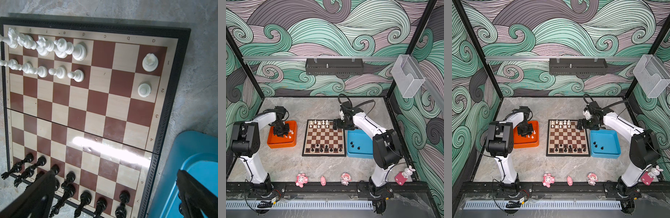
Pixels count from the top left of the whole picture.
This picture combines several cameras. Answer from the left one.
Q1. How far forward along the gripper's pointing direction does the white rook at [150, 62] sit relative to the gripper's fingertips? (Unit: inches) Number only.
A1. 3.3

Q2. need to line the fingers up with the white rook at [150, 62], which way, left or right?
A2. right

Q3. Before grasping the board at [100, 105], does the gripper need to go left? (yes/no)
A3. Yes.

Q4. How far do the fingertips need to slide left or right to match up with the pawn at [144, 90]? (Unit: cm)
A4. 3.7 right

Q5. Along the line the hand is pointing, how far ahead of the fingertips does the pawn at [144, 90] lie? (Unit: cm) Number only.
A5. 7.9

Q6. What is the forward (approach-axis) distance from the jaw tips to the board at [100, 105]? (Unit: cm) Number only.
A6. 9.7

